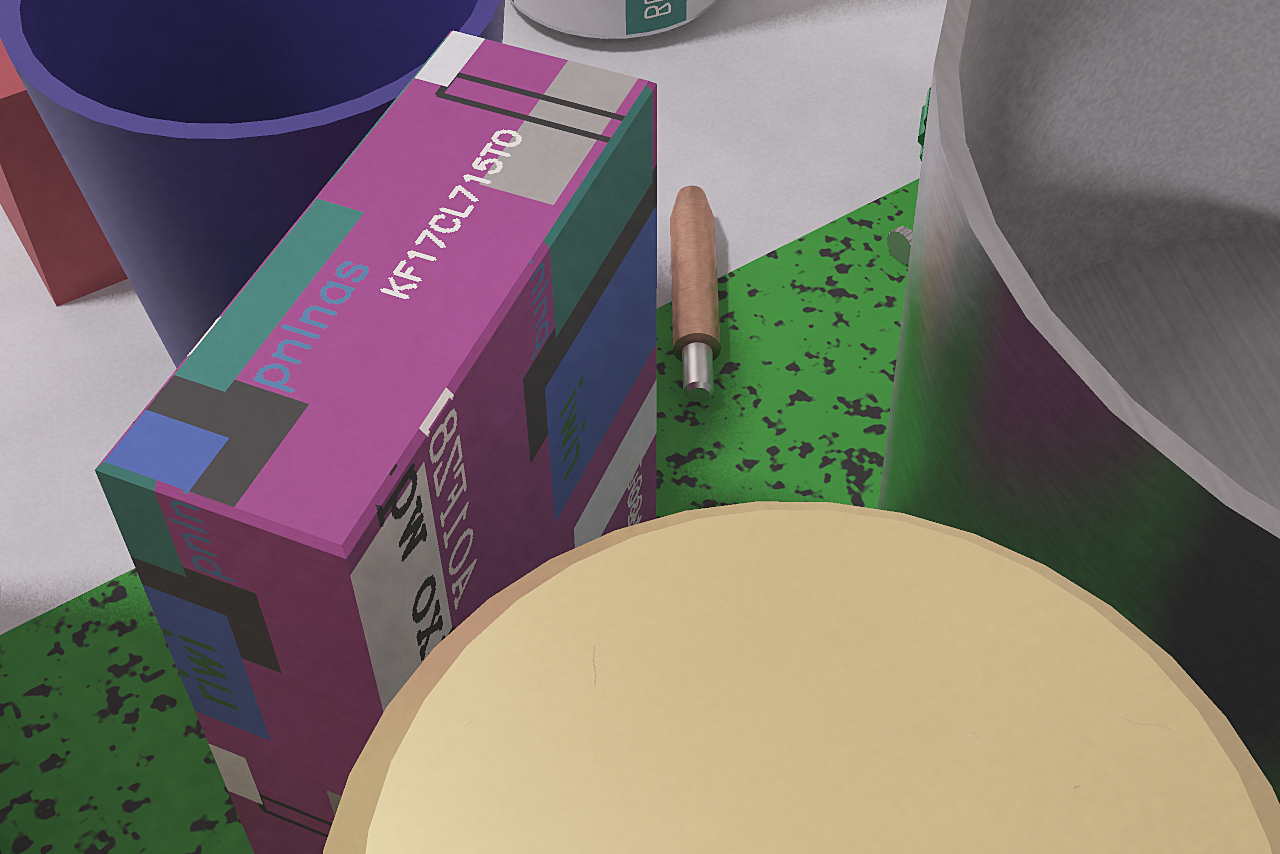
Please report the distance between the lens and the box at pixel (401, 415). In centimetres, please. Format: JSON
=> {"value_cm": 16.5}
From where this photo was taken, how far away is the plug at pixel (694, 292), in centimetres? Format: JSON
=> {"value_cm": 29.9}
Does the surface at (1002, 719) appear closer to the camera than the surface at (158, 70) in this picture? Format: JSON
=> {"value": true}
Depth of the surface at (427, 607) from the viewer, in centimetres? Format: JSON
=> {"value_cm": 18.0}
What depth would a depth sensor at the camera report for the surface at (345, 113), in centimetres? Format: JSON
=> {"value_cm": 21.0}
Which is the more faraway one, the surface at (870, 33) or the surface at (18, 615)? Format: JSON
=> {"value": "surface at (870, 33)"}
What's the depth to the surface at (316, 773), in centimetres? Format: JSON
=> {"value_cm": 19.7}
